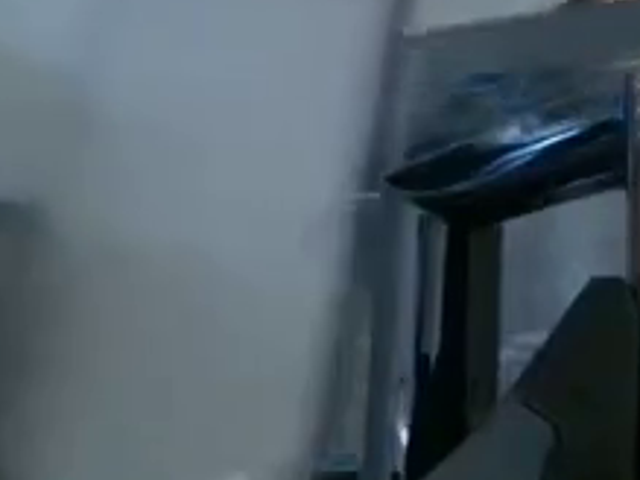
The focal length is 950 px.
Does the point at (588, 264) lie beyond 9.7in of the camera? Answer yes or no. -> No
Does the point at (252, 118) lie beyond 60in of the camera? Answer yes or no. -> Yes
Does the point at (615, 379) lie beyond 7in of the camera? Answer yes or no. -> No
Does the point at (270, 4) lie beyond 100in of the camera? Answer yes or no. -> No
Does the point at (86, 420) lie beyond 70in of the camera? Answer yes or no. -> Yes
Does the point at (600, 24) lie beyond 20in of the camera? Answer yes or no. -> No
